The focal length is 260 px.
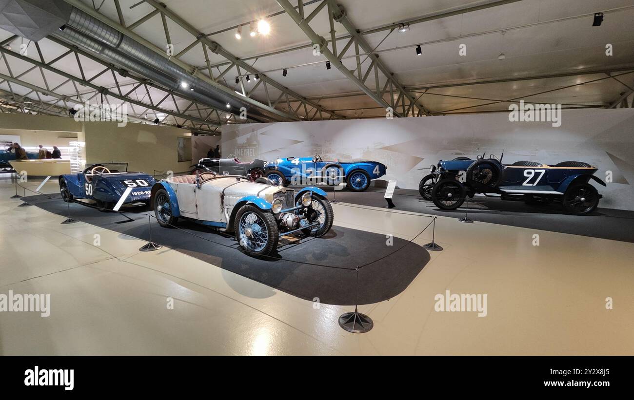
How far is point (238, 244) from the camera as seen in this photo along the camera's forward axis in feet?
14.6

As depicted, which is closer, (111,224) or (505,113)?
(111,224)

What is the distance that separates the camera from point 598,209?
7.98m

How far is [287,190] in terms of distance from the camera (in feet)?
15.6

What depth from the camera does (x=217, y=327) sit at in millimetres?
2379

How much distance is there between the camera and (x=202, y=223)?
5.05 meters

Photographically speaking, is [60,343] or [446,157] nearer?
[60,343]

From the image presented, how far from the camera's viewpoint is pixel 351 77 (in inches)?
336

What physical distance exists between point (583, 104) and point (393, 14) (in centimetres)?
1165

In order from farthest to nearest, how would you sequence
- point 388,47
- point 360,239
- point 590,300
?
point 388,47, point 360,239, point 590,300

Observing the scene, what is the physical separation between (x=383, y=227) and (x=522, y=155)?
23.9ft

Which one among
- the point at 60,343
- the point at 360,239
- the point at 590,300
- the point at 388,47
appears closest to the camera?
the point at 60,343

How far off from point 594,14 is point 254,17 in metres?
7.68

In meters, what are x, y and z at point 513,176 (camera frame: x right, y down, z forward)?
(5.34, -0.64, 7.18)

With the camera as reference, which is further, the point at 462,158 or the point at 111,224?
the point at 462,158

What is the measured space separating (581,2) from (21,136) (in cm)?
2458

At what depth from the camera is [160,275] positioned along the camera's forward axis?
336cm

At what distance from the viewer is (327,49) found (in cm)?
688

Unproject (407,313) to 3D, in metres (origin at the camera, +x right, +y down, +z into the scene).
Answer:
(0.91, 1.13, 2.64)

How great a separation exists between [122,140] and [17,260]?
13.9 meters

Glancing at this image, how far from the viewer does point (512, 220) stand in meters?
6.39

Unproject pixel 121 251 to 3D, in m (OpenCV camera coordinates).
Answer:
(-3.08, 0.80, 4.16)

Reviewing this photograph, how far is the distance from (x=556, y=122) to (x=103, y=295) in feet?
41.2
